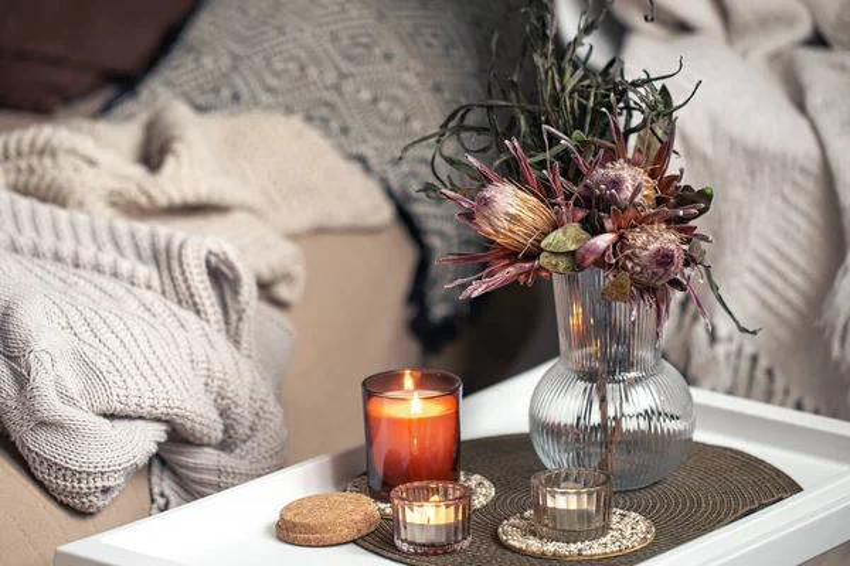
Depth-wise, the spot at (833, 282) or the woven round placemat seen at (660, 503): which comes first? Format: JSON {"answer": "woven round placemat seen at (660, 503)"}
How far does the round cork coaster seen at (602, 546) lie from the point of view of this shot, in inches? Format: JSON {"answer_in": 47.9}
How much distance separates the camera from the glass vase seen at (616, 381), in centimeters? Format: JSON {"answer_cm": 132.1}
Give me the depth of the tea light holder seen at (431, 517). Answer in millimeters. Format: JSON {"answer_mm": 1221}
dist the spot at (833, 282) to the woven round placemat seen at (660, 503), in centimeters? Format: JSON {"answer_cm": 52.6}
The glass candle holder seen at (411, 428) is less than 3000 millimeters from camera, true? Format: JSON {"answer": true}
